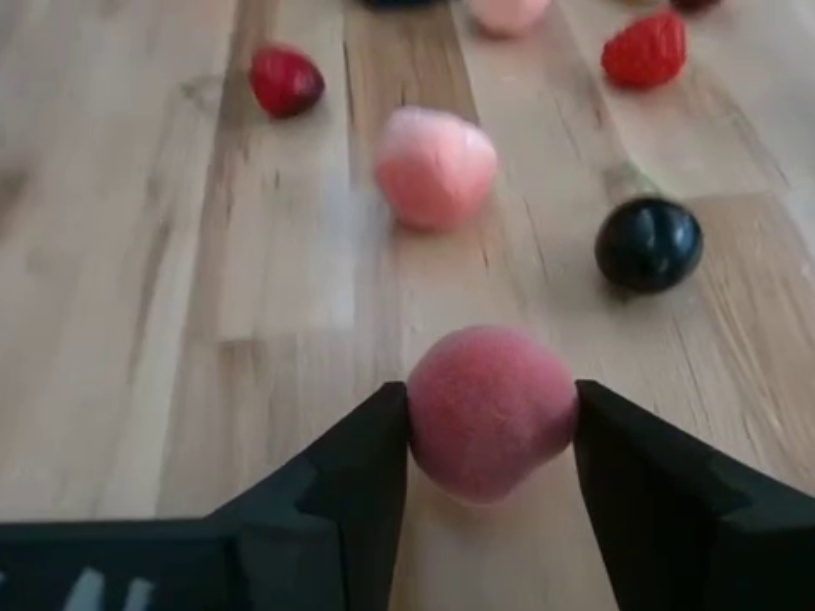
**Question:** To place the round pink fruit at (489, 409) at the black berry, which direction across the image would it travel, left or right?
**Answer:** right

**Question:** Which vertical direction in the image leads the gripper away from the black berry?
**Answer:** down

